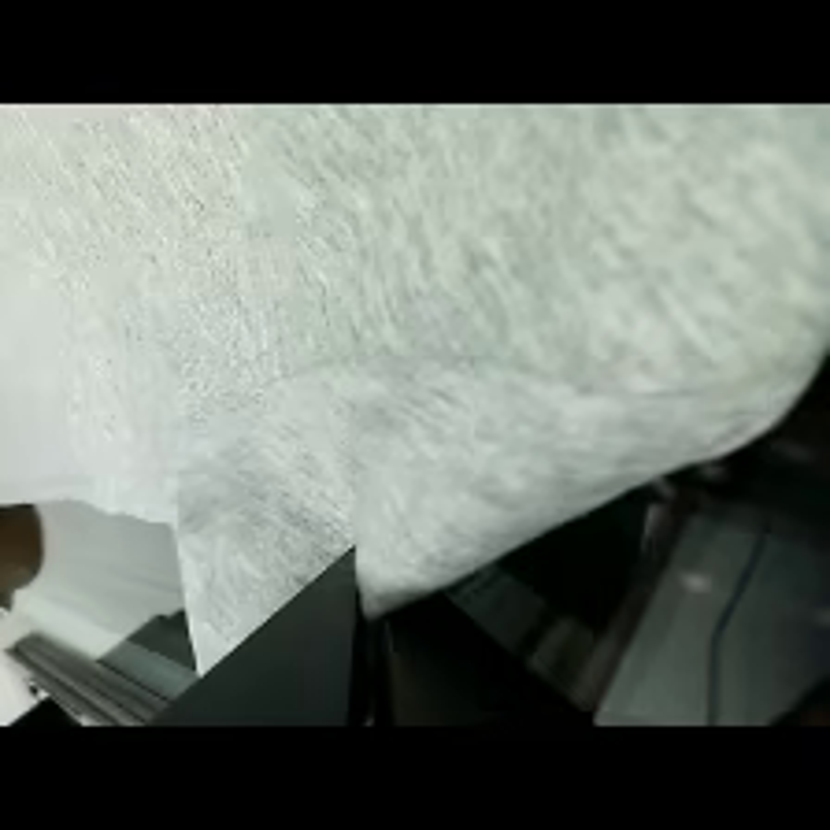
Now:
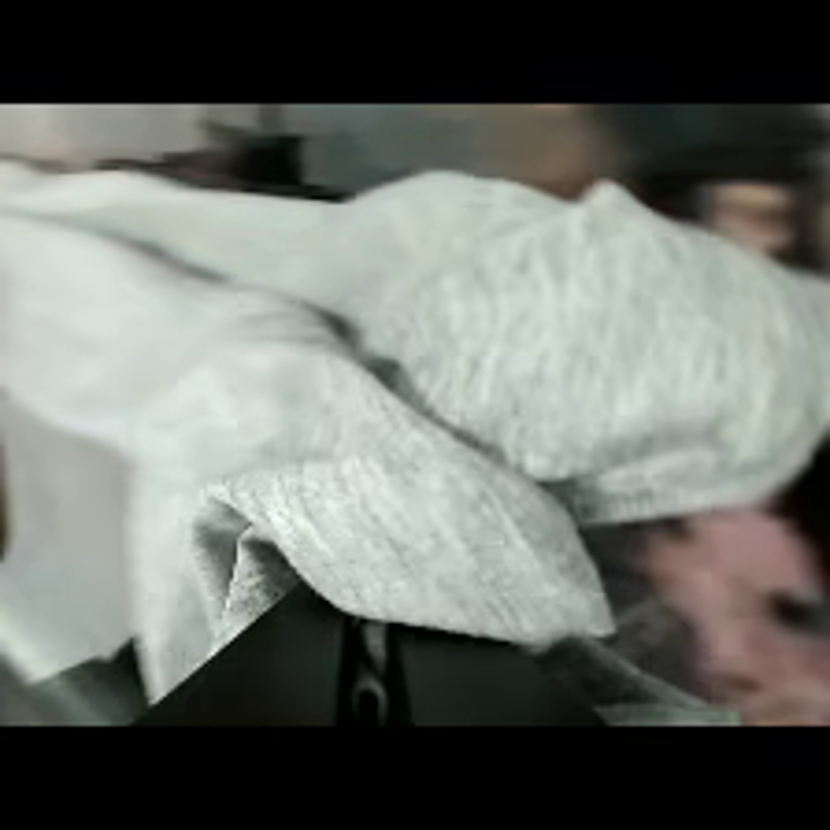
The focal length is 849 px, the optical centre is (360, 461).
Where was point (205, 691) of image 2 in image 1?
on the gripper
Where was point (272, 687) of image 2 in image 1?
on the gripper
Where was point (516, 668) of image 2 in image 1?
on the gripper
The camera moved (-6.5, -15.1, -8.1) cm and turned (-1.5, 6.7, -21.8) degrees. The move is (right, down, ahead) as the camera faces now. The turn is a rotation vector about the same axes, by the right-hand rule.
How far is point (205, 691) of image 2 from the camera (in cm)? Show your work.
Match in image 1: it moves with the camera, so can't triangulate
Estimated depth ~ 12.8 cm
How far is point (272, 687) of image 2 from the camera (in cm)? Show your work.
Match in image 1: it moves with the camera, so can't triangulate
Estimated depth ~ 13.0 cm
